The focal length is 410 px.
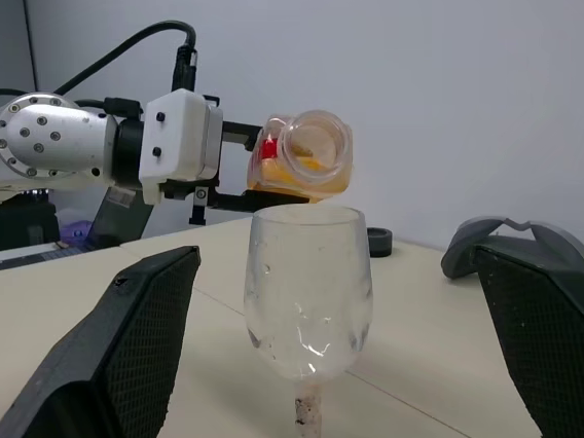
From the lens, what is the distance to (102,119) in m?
0.25

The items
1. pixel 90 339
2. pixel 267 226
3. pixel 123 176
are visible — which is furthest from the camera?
pixel 123 176

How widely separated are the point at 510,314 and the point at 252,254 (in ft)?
0.45

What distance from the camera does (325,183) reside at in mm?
231

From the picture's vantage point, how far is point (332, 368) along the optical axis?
196mm

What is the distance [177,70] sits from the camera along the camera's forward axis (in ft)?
0.79

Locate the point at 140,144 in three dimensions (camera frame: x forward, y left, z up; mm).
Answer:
(255, 95, 47)

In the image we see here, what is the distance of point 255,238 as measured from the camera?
20.1 centimetres

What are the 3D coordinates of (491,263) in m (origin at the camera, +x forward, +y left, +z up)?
(0.089, -0.045, -0.010)

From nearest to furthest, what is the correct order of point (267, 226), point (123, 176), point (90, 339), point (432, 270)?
1. point (90, 339)
2. point (267, 226)
3. point (123, 176)
4. point (432, 270)

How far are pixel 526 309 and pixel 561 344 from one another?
0.01 m

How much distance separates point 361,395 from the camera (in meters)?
0.32

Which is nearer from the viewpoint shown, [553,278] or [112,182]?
[553,278]

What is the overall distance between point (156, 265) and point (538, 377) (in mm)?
76

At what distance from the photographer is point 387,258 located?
0.64 m

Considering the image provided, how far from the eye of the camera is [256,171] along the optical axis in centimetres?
24.7

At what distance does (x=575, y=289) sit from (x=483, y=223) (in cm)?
47.6

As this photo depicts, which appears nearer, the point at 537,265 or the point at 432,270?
the point at 537,265

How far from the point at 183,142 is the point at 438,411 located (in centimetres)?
26.8

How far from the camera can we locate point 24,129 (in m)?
0.24

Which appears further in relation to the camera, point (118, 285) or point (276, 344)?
point (276, 344)

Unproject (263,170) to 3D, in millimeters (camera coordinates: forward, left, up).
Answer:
(235, 16, 28)

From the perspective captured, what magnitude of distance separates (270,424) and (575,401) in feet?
0.86
